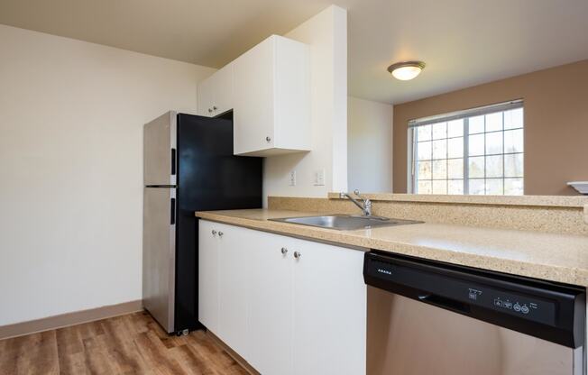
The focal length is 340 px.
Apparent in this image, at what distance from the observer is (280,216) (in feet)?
6.36

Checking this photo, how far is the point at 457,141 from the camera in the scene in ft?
14.0

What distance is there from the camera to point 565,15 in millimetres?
2352

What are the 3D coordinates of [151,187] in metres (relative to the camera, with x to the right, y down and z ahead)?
(-1.10, 0.00, 2.65)

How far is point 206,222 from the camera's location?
2295 mm

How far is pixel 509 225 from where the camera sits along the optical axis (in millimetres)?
1368

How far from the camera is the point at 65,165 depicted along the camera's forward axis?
8.46 ft

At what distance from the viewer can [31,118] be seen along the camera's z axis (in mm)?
2475

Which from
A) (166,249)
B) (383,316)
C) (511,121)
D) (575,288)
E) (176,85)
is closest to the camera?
(575,288)

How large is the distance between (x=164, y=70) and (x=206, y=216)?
1.53 meters

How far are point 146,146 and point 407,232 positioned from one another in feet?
7.44

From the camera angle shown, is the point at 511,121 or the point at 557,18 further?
the point at 511,121

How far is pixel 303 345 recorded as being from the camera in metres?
1.43

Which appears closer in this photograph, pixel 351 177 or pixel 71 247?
pixel 71 247

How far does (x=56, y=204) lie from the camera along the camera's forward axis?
2.55 m

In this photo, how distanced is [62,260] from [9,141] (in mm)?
919

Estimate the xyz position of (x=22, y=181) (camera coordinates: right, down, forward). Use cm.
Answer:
(-192, -4, 244)

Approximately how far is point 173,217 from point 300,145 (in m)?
0.98

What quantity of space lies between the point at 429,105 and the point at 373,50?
1864 mm

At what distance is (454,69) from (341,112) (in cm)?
193

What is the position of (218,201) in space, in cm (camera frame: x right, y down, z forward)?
(-55, 10, 250)

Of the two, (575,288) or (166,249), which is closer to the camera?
(575,288)

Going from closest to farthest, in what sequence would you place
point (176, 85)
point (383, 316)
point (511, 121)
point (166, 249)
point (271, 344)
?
point (383, 316) → point (271, 344) → point (166, 249) → point (176, 85) → point (511, 121)
